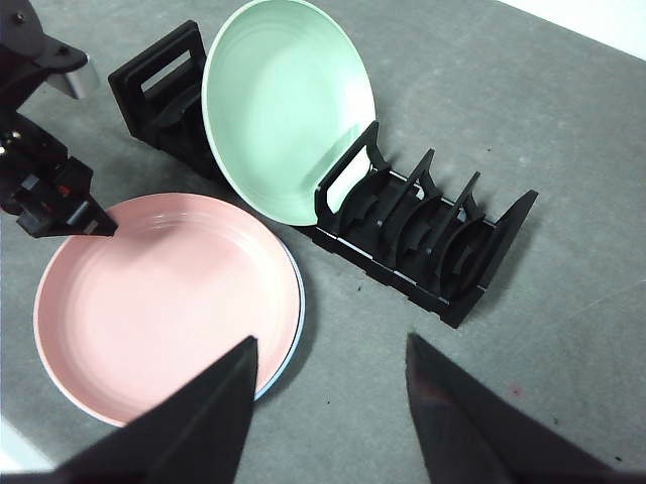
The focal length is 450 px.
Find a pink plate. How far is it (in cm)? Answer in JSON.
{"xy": [162, 303], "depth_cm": 40.2}
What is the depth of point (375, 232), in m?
0.38
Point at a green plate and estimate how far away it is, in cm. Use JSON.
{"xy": [278, 111], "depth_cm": 43.3}
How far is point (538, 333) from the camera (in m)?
0.42
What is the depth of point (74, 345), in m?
0.37
